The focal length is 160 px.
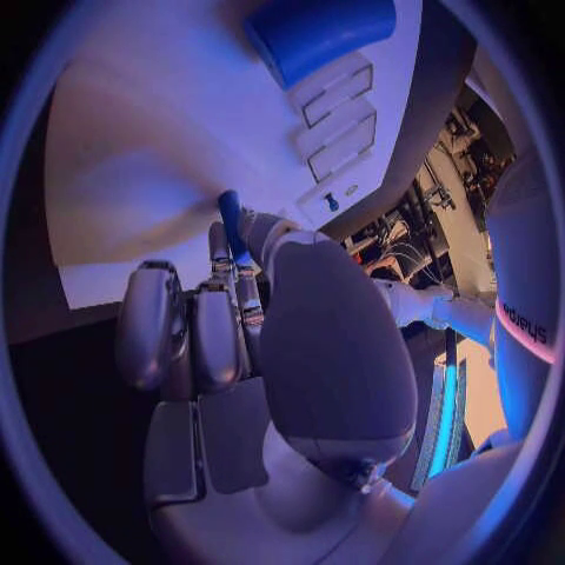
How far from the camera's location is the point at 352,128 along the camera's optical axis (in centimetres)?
9.9

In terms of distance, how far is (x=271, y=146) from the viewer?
0.110 metres

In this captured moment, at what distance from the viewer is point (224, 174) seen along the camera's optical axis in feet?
0.373

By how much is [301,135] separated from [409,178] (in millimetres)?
424

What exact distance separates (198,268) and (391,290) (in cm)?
44.2

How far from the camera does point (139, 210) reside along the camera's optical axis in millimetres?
90

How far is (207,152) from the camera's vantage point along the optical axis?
89mm

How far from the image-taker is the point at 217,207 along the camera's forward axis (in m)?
0.143

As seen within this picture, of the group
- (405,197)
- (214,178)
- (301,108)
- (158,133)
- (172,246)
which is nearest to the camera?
(158,133)

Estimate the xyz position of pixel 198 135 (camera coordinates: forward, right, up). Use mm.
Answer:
(75, -49, 72)

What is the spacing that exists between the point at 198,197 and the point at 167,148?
49mm

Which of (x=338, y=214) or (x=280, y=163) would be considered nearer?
(x=280, y=163)

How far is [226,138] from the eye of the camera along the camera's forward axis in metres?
0.087

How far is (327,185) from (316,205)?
0.047m

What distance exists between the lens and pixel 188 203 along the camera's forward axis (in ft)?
0.387

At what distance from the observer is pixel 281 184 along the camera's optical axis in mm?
158

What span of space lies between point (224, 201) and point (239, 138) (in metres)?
0.047

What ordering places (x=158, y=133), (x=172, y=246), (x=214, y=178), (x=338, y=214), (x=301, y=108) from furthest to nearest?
(x=338, y=214) → (x=172, y=246) → (x=214, y=178) → (x=301, y=108) → (x=158, y=133)

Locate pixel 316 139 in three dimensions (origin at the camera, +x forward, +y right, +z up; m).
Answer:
(0.103, 0.029, 0.089)

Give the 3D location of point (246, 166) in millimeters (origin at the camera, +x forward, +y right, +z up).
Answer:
(118, -26, 77)

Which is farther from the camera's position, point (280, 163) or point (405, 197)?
point (405, 197)

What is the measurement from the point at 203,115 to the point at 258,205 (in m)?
0.109

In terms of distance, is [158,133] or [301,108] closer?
[158,133]
